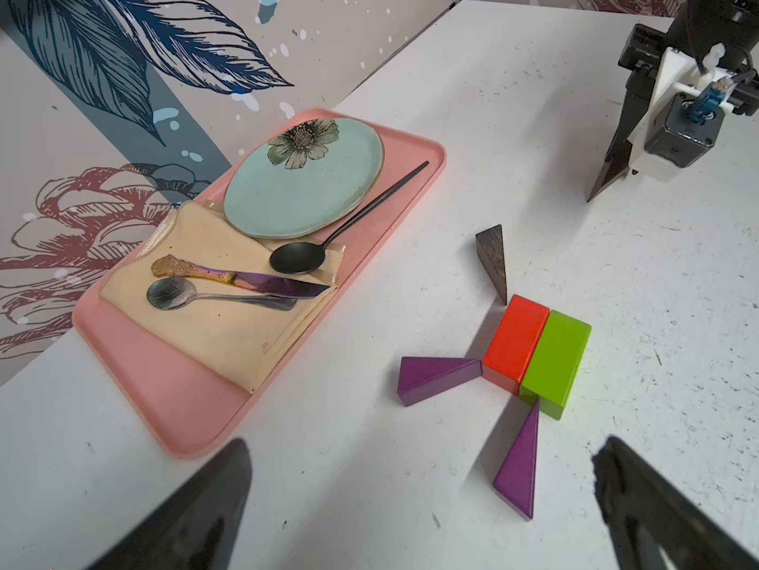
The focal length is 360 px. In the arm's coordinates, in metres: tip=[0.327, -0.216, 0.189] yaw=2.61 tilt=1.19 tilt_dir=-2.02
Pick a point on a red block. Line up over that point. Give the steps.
Red block: pixel (522, 324)
Going straight down, the gripper lands at: (479, 527)
Error right in the picture ≈ 0.046 m
Error up in the picture ≈ 0.111 m
Picture right, in the arm's axes = (cos(yaw), sin(yaw)) = (cos(2.61), sin(2.61)) = (-0.862, 0.507)
Picture up, in the arm's axes = (-sin(yaw), cos(yaw)) = (-0.507, -0.862)
Move = error right × picture right + error up × picture up = 0.046 × (-0.862, 0.507) + 0.111 × (-0.507, -0.862) = (-0.096, -0.072) m
Goal = tip + move = (0.327, -0.216) + (-0.096, -0.072) = (0.231, -0.288) m
Length of the move = √((-0.096)² + (-0.072)²) = 0.120 m
Lined up to begin with (within 0.02 m)? 0.120 ≥ 0.02, so no
